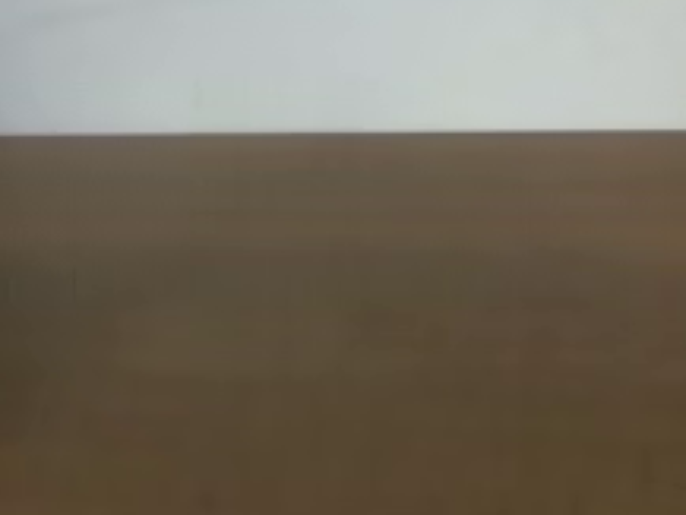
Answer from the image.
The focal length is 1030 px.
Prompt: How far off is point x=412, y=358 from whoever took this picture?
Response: 442 mm

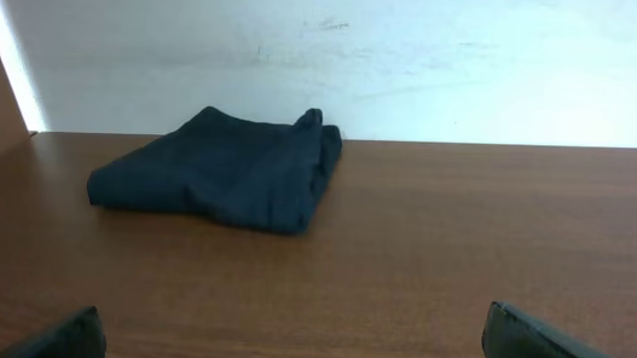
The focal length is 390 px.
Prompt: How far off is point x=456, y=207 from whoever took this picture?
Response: 461 mm

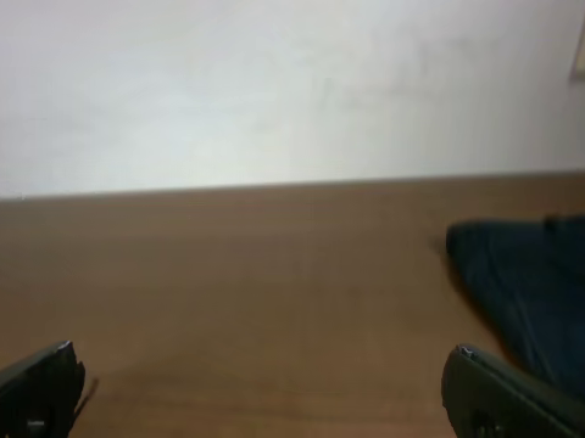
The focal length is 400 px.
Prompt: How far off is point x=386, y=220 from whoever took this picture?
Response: 516 mm

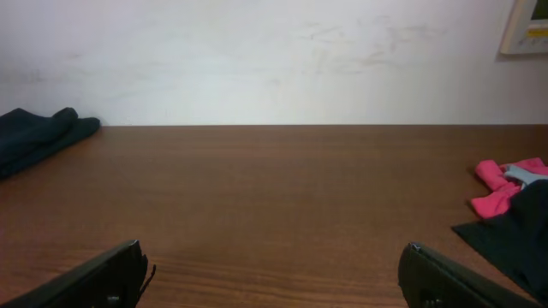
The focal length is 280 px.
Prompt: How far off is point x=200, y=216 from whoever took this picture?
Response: 377 mm

